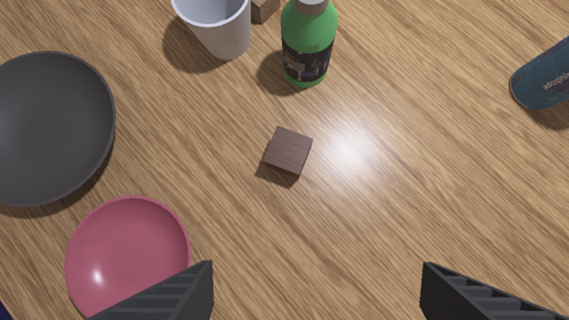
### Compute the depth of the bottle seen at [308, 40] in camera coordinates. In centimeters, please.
Roughly 26.8 centimeters from the viewpoint.

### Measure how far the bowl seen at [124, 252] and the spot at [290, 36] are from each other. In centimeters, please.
~27.3 centimeters

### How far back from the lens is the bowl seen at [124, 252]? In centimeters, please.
About 32.9 centimeters from the camera.

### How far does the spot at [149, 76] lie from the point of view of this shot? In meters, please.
0.368 meters, roughly.

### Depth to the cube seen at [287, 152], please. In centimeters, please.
30.8 centimeters or so.

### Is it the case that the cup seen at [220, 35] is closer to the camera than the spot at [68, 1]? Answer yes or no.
Yes.

